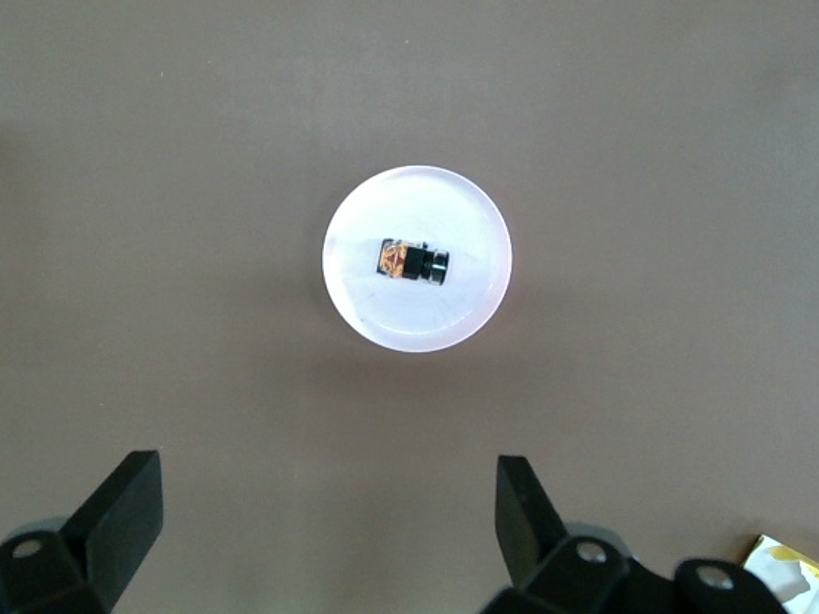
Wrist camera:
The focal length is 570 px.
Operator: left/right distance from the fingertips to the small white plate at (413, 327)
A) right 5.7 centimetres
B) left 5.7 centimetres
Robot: A
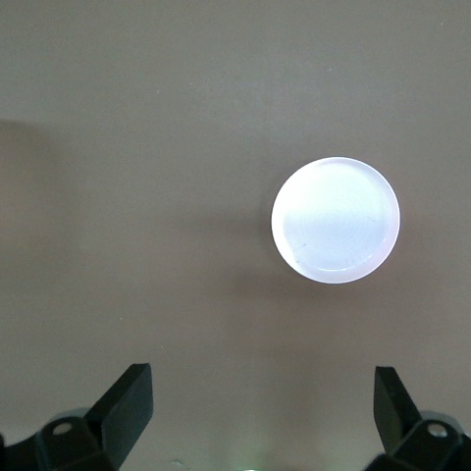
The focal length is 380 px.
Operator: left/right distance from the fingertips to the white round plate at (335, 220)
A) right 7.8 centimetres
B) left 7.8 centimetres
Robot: A
